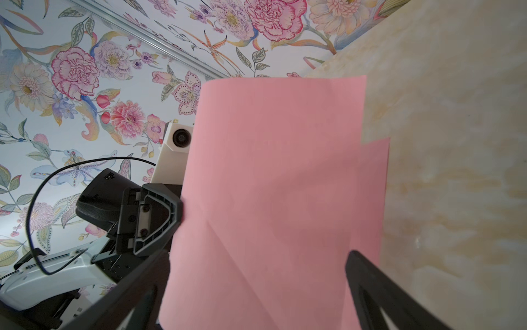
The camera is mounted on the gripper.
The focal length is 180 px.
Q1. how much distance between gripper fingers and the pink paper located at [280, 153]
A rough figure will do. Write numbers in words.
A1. Six centimetres.

